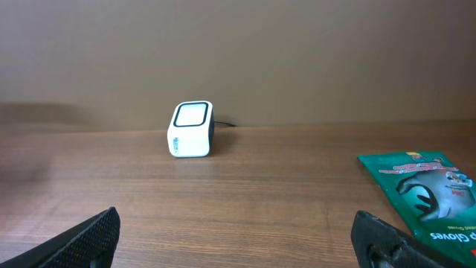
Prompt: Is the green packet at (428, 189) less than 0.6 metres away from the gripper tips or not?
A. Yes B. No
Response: A. Yes

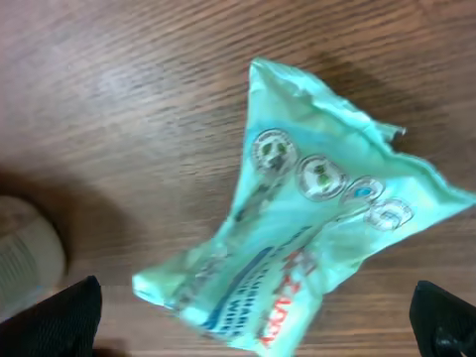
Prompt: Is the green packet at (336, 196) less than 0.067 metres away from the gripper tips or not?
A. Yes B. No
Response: A. Yes

